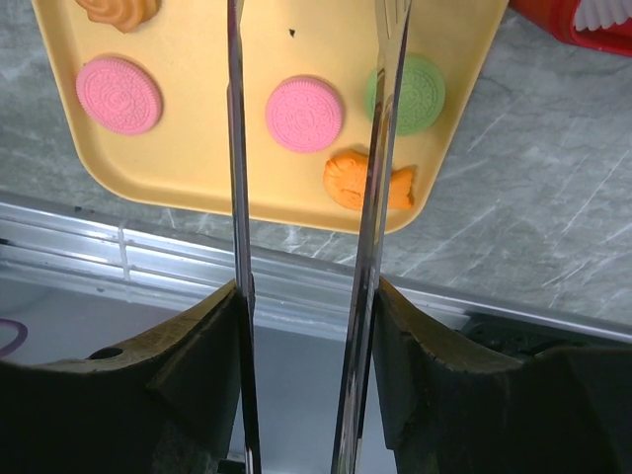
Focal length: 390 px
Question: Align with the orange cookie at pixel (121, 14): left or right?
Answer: left

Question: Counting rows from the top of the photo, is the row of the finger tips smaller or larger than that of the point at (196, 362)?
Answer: Smaller.

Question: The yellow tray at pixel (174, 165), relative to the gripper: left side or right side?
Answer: left

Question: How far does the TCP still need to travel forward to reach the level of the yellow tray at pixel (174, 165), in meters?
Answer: 0.115

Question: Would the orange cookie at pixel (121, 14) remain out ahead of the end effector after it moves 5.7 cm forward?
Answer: Yes.

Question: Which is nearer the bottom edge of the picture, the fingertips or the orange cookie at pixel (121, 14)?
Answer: The fingertips.

